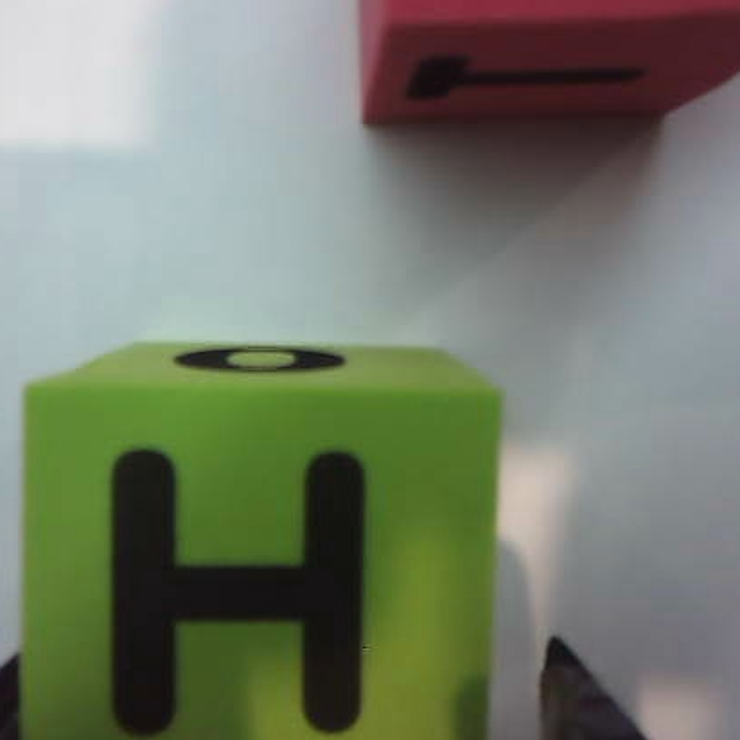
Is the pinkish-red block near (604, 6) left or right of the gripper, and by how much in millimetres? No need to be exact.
Right by 32 mm.
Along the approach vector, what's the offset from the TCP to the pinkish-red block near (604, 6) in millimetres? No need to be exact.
About 24 mm.
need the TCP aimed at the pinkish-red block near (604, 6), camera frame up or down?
Up.
